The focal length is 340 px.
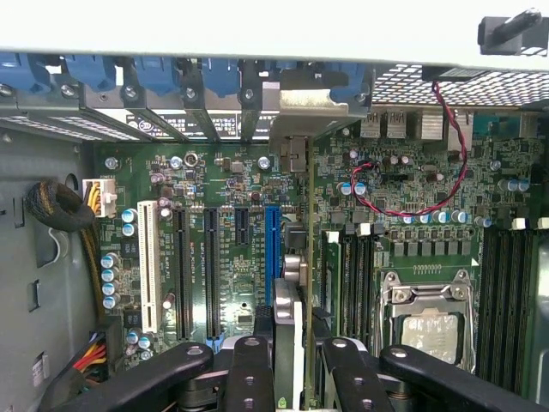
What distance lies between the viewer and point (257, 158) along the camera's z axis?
0.243 m

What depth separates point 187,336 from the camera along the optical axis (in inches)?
9.30

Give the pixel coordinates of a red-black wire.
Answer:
[411,213]

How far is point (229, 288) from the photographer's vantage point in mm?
239

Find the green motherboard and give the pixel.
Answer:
(228, 185)

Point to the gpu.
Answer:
[290,322]
